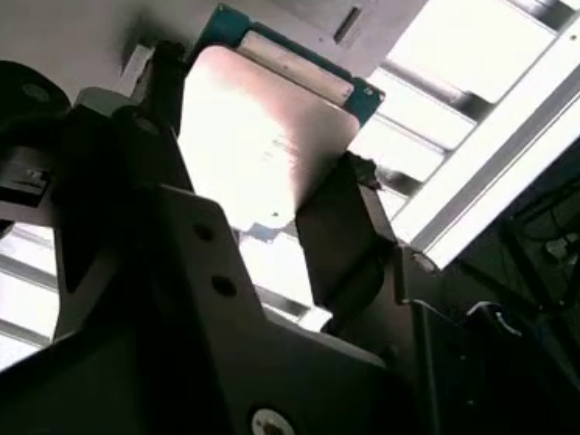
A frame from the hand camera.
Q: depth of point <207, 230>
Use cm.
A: It's 8.8 centimeters away.
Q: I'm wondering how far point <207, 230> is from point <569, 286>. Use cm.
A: About 105.5 centimeters, straight-line.
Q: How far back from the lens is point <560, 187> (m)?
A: Looks like 1.202 meters.
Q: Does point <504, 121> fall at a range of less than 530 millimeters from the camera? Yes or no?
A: yes
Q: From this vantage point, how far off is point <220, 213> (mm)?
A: Estimated at 93 millimeters.
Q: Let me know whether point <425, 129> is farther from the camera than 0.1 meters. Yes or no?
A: yes
